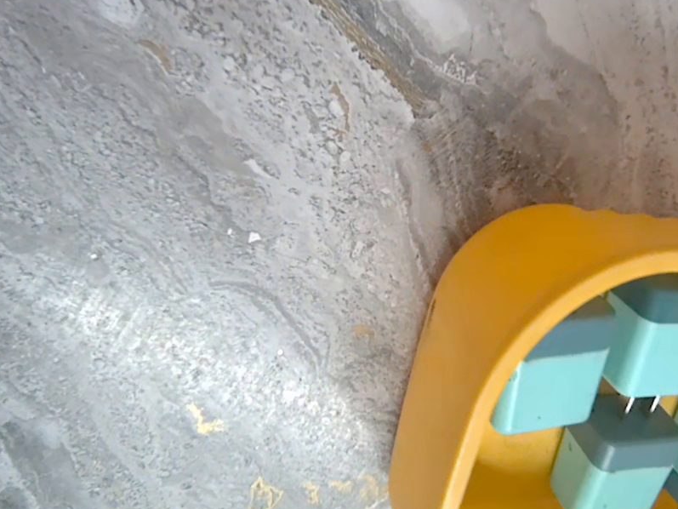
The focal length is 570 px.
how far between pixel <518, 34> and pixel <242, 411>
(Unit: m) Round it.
That's roughly 0.15 m.

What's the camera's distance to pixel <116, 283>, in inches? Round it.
Its depth is about 7 in.

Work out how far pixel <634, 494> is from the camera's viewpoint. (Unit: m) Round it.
Estimated at 0.23 m.

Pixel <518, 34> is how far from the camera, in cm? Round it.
17 cm from the camera.

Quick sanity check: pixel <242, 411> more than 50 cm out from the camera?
nope

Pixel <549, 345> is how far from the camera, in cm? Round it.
Roughly 19 cm from the viewpoint.

